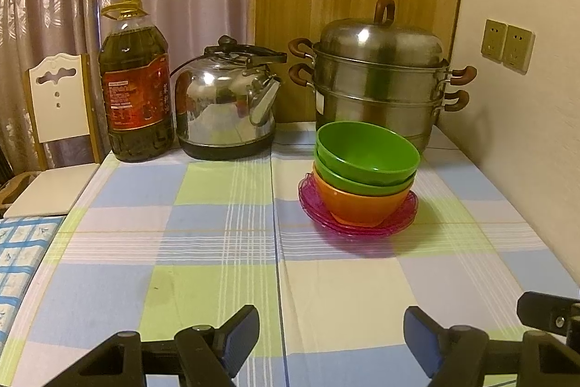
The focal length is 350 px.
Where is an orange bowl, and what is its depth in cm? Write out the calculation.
Pixel: (352, 209)
Edge pixels: (319, 193), (397, 208)
Size in the image = sqrt((397 - 319)**2 + (208 - 193)**2) = 79 px
Physical size ~ 11.3 cm
Distance = focal length * physical size / size in the image = 350 * 11.3 / 79 = 50.1 cm
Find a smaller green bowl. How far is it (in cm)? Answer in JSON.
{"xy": [336, 180], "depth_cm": 45.3}
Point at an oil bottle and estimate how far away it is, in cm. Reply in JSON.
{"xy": [134, 53], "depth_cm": 52.9}
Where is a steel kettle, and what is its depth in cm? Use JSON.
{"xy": [226, 88], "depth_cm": 62.8}
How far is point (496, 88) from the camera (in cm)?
66.4
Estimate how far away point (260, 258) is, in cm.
48.7
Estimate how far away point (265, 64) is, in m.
0.670
